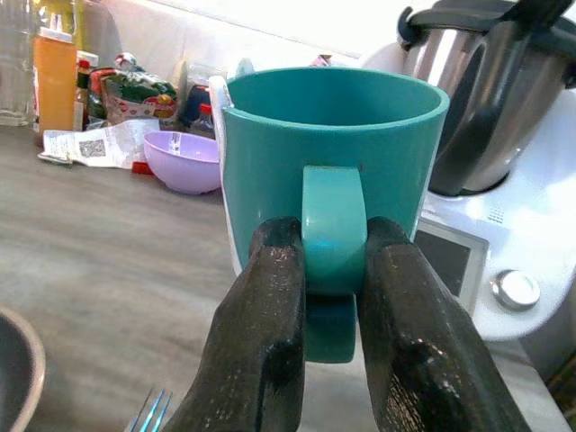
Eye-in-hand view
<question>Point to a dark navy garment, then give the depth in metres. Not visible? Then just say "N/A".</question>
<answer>N/A</answer>
<question>What's the depth to the spot at pixel 106,379? (Unit: metres) Use a full sentence.</question>
<answer>The distance from the camera to the spot at pixel 106,379 is 0.220 m.</answer>
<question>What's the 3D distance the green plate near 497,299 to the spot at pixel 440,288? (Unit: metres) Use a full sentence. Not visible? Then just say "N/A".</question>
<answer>N/A</answer>
<question>Find the teal mug. Give the pixel, then the depth in metres. Not visible? Then just say "N/A".</question>
<answer>334,153, 0.096 m</answer>
